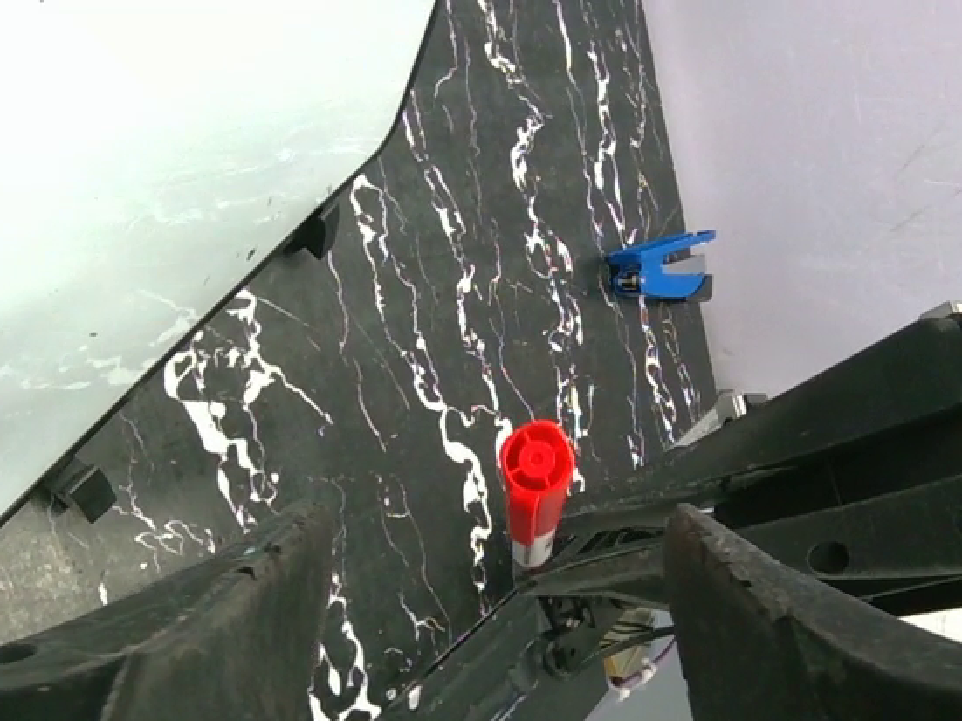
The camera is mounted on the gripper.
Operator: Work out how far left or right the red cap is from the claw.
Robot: 0.008 m right
